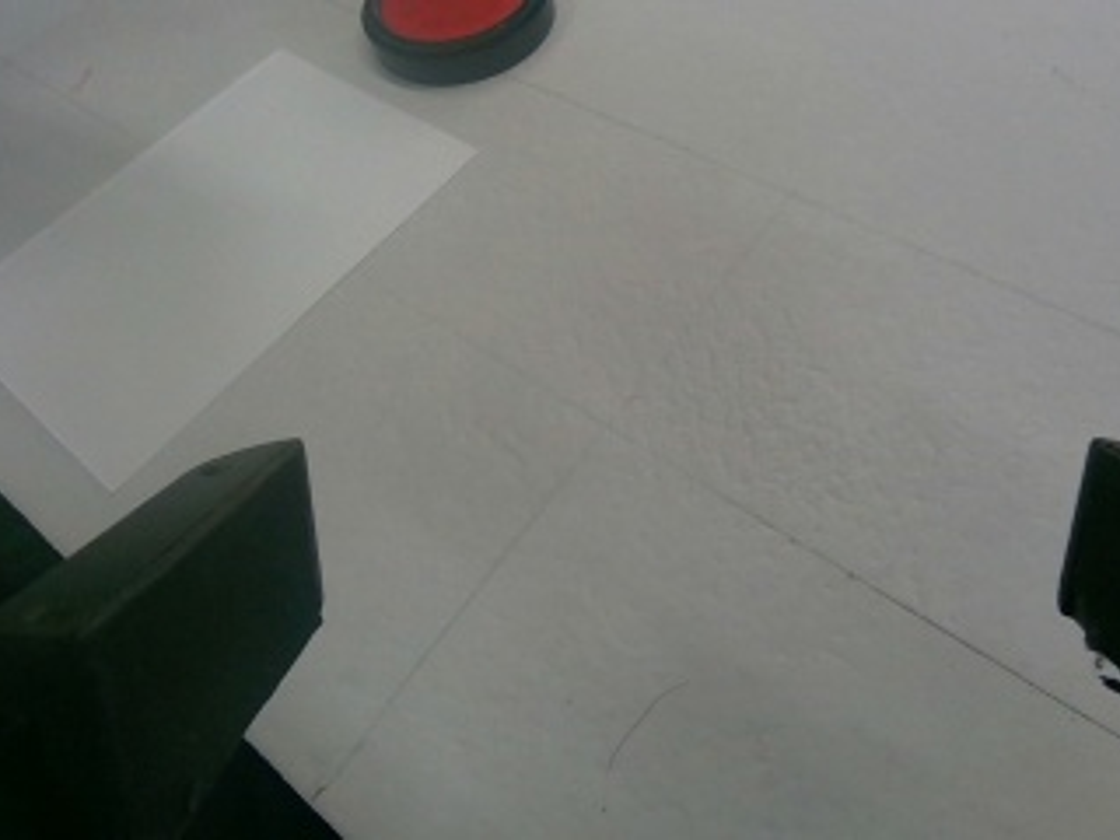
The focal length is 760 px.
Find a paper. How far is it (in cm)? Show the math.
Pixel: (208, 253)
Edges: (23, 404), (357, 91)
Span in pixels = sqrt((357 - 23)**2 + (404 - 91)**2) = 458 px
Actual span ~ 14.7 cm
Depth = focal length * actual span / span in pixels = 760 * 14.7 / 458 = 24.4 cm
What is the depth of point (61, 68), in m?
0.295
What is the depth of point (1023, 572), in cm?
16.7
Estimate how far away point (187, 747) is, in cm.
6.4
